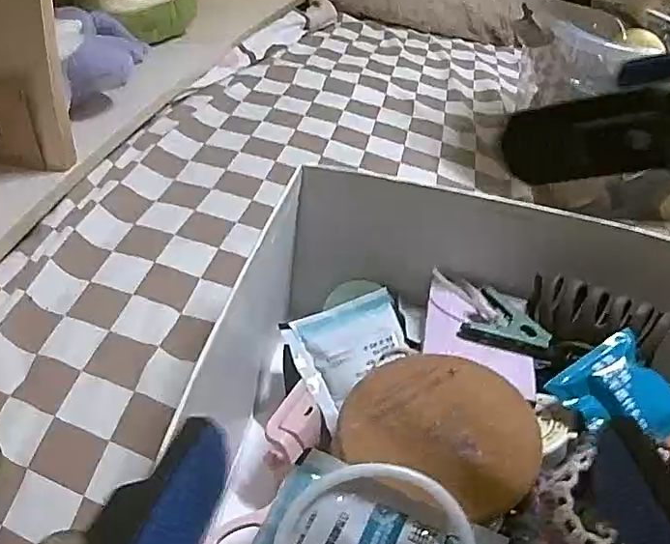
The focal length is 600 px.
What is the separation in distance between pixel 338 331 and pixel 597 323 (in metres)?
0.148

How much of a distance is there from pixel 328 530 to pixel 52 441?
18.1cm

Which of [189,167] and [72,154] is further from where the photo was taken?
[189,167]

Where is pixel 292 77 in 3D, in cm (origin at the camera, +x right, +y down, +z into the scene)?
(-5.9, -25.1, 74.1)

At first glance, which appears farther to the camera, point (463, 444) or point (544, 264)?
point (544, 264)

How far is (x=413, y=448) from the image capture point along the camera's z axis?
25.6 centimetres

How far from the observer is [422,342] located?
0.329 meters

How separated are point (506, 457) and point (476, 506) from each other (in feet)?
0.103

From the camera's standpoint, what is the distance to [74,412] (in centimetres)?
32.4

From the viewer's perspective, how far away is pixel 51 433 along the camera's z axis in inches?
12.20

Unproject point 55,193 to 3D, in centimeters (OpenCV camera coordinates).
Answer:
(-24.4, -6.7, 47.3)

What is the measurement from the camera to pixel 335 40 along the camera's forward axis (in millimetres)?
872

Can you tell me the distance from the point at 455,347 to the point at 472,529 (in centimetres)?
11.7

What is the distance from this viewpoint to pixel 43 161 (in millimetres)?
482

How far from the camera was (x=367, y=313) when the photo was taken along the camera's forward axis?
13.37 inches

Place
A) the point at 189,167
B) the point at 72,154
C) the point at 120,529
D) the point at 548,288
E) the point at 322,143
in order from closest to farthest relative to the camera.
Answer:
the point at 120,529
the point at 548,288
the point at 72,154
the point at 189,167
the point at 322,143

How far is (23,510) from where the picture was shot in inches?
10.64

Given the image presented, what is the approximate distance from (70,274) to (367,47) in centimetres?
62.3

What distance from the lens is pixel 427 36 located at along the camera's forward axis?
94.6 cm

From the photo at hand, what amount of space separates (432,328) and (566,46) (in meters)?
0.330

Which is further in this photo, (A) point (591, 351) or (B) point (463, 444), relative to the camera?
(A) point (591, 351)

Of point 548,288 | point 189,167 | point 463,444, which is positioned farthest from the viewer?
point 189,167

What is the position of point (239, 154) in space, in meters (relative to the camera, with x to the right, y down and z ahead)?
(-0.097, -0.117, 0.582)
